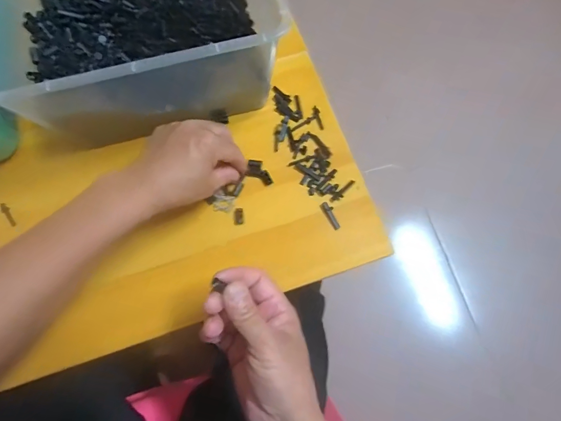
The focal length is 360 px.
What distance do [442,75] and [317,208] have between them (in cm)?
118.4

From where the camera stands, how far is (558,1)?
4.454 ft

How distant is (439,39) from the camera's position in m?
1.319

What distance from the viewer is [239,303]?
29.2cm

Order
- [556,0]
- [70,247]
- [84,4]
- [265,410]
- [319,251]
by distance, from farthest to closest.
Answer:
[556,0] > [84,4] > [319,251] > [70,247] > [265,410]

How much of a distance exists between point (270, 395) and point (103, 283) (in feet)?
0.742

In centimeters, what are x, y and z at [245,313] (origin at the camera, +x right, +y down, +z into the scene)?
(-2.8, 8.3, 29.0)

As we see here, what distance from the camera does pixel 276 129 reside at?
1.512 ft

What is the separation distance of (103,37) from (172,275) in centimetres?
30.1

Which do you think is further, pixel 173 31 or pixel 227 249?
pixel 173 31

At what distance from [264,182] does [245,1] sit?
248 mm

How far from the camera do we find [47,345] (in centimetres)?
38.1

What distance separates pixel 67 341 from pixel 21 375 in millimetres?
54

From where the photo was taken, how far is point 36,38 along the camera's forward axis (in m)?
0.433

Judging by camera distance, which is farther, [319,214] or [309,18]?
[309,18]

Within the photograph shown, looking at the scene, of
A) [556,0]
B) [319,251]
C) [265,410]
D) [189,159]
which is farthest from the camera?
[556,0]

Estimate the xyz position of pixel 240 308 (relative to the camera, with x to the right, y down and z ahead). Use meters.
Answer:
(-0.032, 0.079, 0.291)

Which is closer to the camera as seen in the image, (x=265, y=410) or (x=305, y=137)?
(x=265, y=410)

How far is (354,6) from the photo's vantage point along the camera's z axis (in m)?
1.404

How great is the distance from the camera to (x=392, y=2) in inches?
53.99

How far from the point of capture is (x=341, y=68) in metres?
1.487

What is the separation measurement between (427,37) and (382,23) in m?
0.183

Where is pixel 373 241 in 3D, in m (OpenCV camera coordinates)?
(0.109, 0.036, 0.416)
